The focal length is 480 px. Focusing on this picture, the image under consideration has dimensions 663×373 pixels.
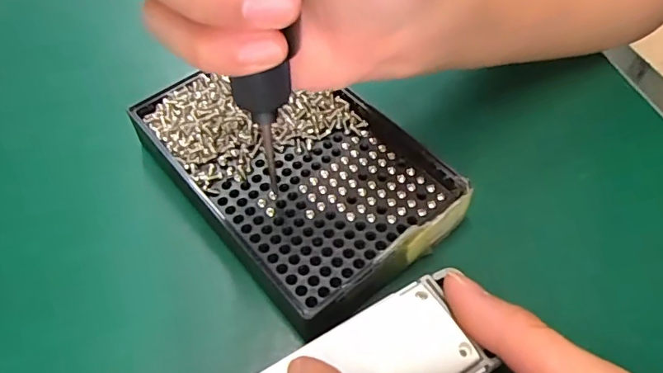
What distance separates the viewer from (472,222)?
21.7 cm

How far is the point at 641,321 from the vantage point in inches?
7.65

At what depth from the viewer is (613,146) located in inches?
9.66

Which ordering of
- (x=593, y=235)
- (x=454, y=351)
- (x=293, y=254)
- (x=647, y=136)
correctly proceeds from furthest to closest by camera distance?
1. (x=647, y=136)
2. (x=593, y=235)
3. (x=293, y=254)
4. (x=454, y=351)

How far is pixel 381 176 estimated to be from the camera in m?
0.22

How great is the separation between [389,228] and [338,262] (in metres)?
0.03

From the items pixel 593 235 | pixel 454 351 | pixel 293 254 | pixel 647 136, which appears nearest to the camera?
pixel 454 351

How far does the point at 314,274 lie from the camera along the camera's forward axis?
19.0cm

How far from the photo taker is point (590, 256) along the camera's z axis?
21.0cm

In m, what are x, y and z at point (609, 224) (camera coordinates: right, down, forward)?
(0.126, 0.017, 0.219)

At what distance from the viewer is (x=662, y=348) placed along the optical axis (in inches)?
7.41

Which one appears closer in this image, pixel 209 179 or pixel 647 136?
pixel 209 179

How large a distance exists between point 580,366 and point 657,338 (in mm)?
70

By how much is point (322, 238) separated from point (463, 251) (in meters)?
0.06

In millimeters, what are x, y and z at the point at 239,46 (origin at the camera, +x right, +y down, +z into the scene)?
(-26, -39, 136)

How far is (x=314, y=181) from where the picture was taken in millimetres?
216

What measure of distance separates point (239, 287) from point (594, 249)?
6.09 inches

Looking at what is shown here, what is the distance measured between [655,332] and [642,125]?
0.365 ft

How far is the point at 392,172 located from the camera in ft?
0.71

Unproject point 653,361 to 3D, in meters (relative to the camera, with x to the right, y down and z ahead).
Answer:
(0.122, 0.066, 0.184)

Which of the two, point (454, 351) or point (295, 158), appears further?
point (295, 158)

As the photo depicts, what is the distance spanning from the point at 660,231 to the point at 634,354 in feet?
0.21

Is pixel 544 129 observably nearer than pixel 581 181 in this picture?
No
